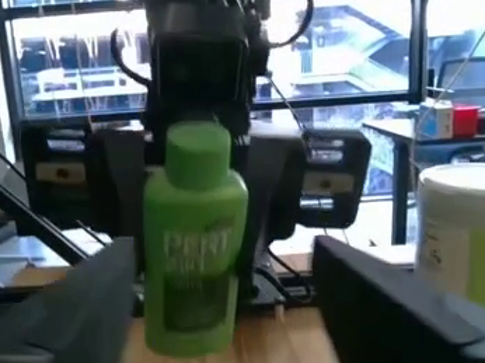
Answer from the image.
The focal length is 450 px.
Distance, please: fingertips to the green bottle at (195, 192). It's 0.046 m.
